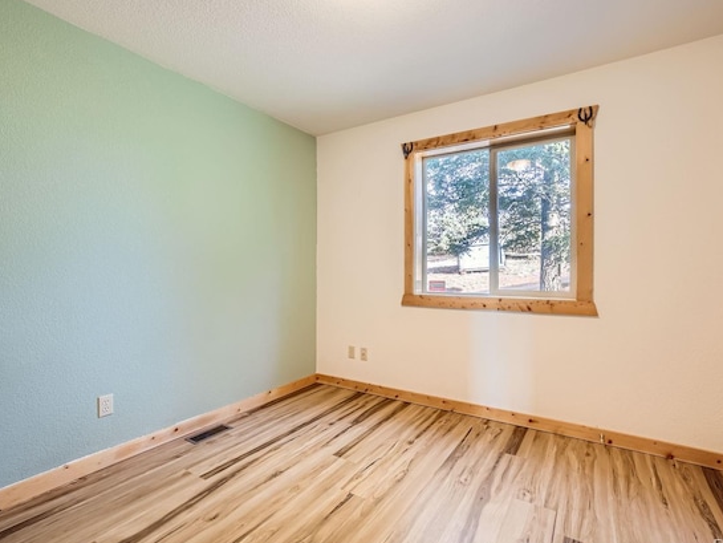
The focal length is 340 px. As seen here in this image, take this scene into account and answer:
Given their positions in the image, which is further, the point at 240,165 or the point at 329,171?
the point at 329,171

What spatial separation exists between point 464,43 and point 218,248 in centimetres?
212

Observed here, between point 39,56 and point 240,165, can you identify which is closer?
point 39,56

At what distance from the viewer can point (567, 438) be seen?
85.8 inches

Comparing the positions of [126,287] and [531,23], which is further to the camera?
[126,287]

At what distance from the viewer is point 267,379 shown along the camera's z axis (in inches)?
116

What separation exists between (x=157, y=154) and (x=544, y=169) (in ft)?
8.64

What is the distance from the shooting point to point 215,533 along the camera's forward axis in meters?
1.45

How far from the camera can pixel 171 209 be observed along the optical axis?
7.57 feet

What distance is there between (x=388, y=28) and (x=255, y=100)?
1.29 meters

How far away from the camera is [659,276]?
6.42 feet

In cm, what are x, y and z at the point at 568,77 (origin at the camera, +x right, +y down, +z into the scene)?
(139, -130, 223)

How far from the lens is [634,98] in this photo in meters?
2.03

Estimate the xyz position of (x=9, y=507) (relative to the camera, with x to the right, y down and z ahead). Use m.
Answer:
(-1.65, 1.11, 1.66)

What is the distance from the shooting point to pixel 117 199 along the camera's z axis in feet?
6.73

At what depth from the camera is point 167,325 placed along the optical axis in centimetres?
229

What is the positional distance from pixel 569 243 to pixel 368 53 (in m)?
1.82

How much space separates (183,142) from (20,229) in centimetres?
104

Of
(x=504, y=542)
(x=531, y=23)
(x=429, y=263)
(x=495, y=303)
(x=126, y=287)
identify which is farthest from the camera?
(x=429, y=263)

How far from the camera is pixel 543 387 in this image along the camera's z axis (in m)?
2.30

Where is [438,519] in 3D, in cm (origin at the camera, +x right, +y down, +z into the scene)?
(35, 111, 150)

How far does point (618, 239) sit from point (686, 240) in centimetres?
32

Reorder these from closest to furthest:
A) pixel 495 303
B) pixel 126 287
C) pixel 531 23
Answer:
pixel 531 23 < pixel 126 287 < pixel 495 303
